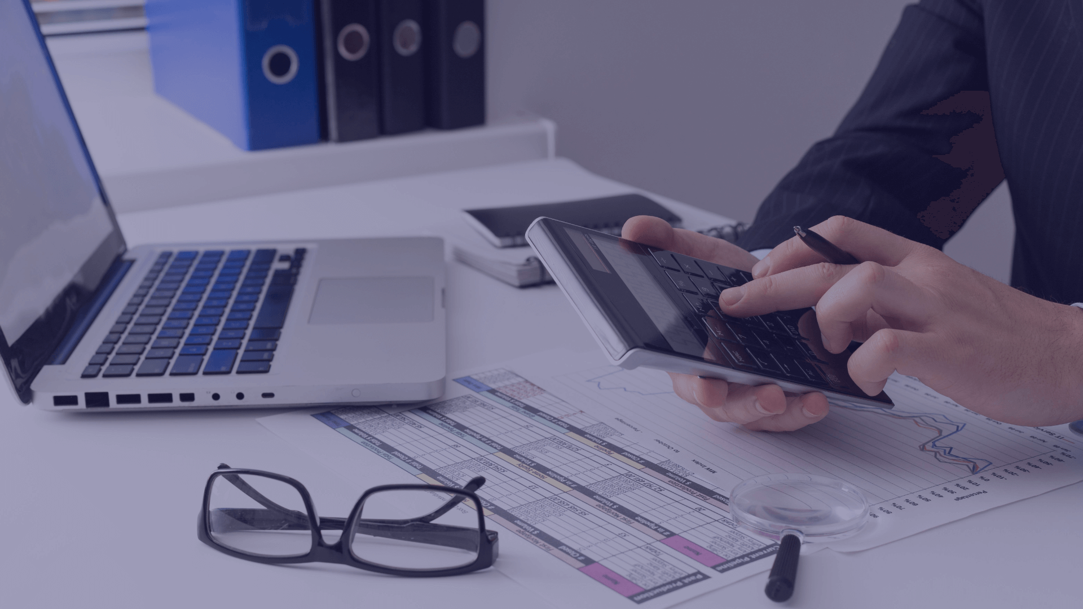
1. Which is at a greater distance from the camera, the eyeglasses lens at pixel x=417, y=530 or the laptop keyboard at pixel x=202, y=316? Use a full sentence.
Ranking the eyeglasses lens at pixel x=417, y=530 and the laptop keyboard at pixel x=202, y=316 by depth, the farther comes out as the laptop keyboard.
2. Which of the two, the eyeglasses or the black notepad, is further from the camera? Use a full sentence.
Depth comparison of the eyeglasses and the black notepad: the farther is the black notepad.
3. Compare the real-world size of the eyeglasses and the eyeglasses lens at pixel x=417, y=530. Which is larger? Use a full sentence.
Between the eyeglasses lens at pixel x=417, y=530 and the eyeglasses, the bigger item is the eyeglasses.
